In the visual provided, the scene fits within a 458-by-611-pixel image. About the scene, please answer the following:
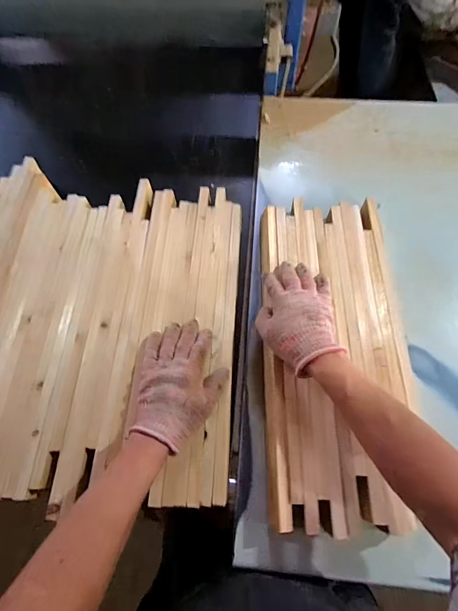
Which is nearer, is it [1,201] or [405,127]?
[1,201]

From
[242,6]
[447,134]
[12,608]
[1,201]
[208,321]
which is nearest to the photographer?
[12,608]

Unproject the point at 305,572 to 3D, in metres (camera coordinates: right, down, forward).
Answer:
(0.097, 0.338, 0.424)

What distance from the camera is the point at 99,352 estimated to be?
1.720 feet

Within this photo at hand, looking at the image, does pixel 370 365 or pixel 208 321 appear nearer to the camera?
pixel 370 365

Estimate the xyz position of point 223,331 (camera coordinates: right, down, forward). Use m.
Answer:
(-0.009, 0.041, 0.531)

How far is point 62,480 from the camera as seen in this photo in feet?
1.473

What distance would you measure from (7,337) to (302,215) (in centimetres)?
53.6

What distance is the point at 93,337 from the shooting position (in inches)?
21.05

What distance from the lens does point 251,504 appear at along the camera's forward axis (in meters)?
0.455

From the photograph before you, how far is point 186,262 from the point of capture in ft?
1.938

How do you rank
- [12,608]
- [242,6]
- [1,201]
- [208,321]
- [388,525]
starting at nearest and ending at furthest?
[12,608]
[388,525]
[208,321]
[1,201]
[242,6]

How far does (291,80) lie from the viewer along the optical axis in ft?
3.071

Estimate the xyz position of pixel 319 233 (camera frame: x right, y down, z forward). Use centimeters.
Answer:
(15.8, -12.6, 58.7)

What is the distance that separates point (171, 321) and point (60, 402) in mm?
199

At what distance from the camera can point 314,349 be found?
0.441 m

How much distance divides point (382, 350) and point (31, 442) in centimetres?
52.0

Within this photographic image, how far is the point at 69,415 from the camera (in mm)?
486

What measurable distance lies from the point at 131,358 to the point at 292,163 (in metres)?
0.517

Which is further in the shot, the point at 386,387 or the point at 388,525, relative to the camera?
the point at 386,387

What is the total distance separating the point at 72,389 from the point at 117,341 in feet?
0.310

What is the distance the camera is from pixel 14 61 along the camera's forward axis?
0.860 meters

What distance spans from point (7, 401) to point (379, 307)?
583mm
